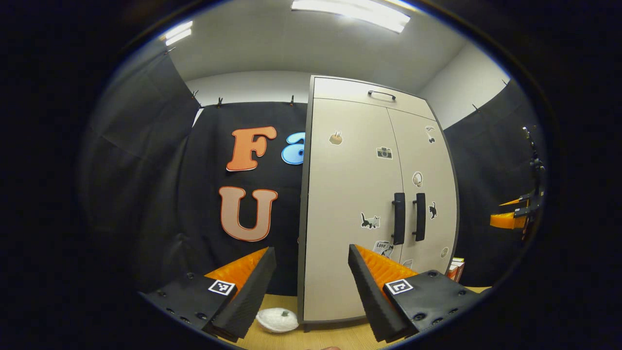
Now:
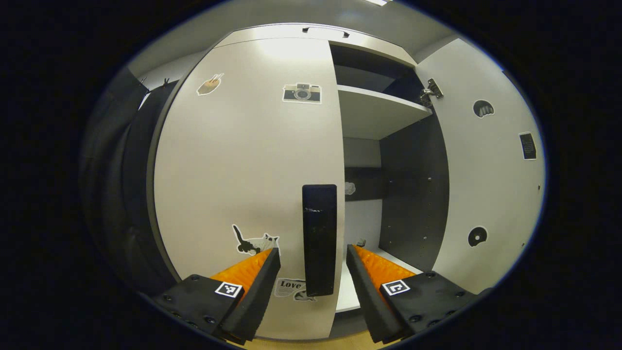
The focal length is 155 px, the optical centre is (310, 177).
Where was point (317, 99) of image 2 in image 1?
[390, 157]
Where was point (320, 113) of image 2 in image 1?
[393, 166]
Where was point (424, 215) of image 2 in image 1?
hidden
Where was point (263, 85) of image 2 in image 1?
[367, 146]
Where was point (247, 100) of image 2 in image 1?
[362, 154]
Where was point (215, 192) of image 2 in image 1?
[354, 197]
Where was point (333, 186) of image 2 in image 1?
[404, 193]
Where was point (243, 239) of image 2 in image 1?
[365, 219]
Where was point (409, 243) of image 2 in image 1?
hidden
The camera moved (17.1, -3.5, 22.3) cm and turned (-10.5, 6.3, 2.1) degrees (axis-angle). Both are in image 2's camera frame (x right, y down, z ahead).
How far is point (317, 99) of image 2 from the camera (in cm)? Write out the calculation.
Match in image 1: (390, 157)
Lens distortion: too large to triangulate
Estimated depth ≈ 17.3 cm
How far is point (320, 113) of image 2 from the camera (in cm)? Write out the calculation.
Match in image 1: (393, 166)
Lens distortion: too large to triangulate
Estimated depth ≈ 17.1 cm
